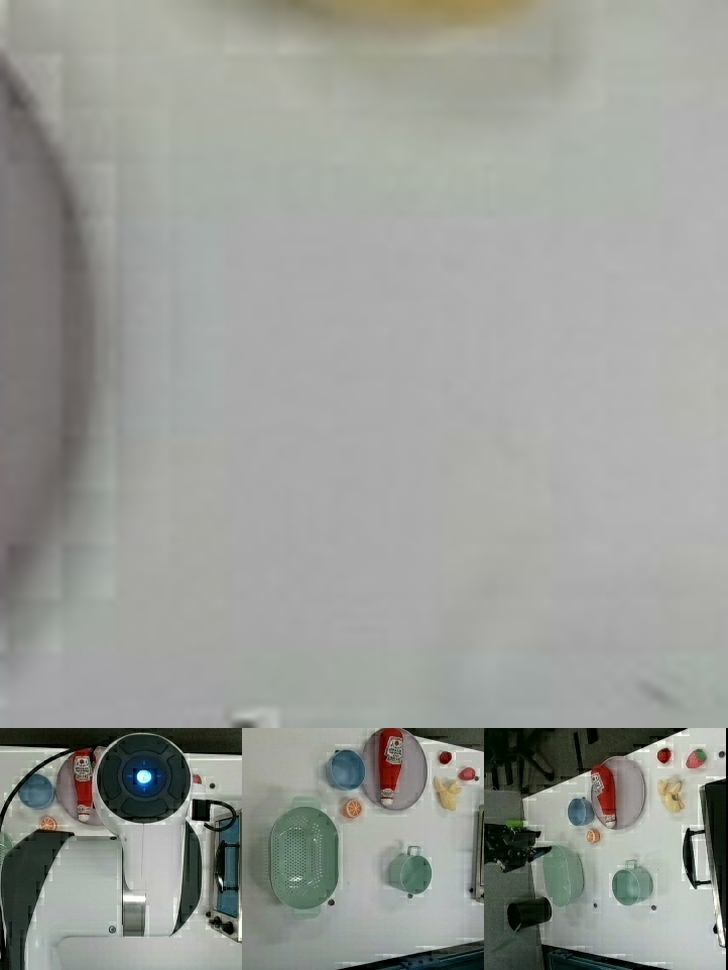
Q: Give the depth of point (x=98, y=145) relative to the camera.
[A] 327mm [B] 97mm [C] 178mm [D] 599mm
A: [D] 599mm
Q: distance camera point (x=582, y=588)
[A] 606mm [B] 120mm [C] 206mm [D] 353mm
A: [A] 606mm
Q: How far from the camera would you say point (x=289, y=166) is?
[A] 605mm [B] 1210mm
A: [A] 605mm
